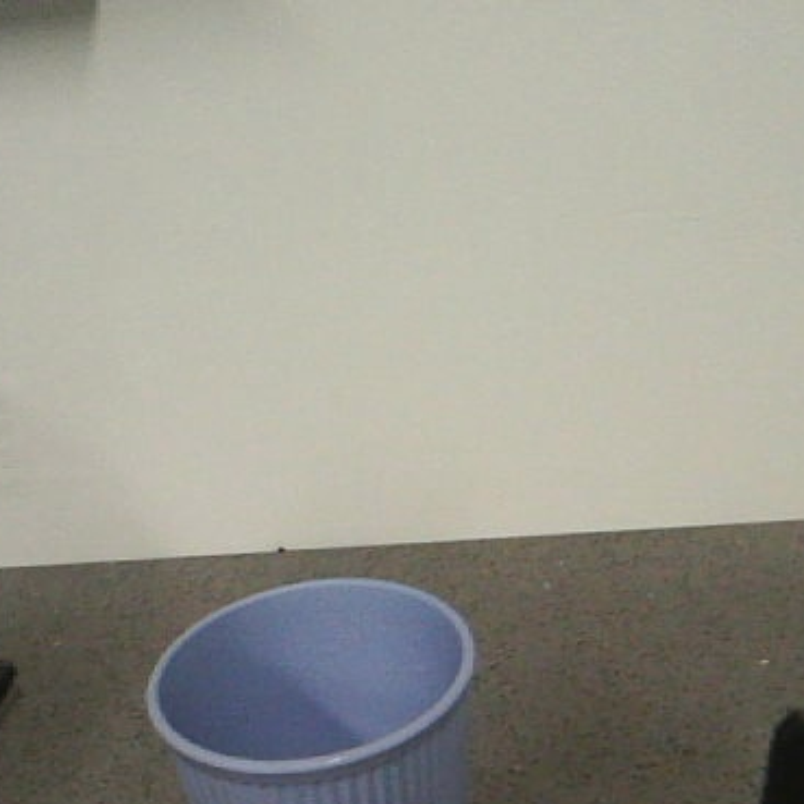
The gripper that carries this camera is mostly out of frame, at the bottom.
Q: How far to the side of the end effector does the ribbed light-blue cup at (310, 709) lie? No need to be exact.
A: 0.02 m to the left
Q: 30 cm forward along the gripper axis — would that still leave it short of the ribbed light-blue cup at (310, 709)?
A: no
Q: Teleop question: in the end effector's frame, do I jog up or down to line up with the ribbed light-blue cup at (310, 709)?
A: down
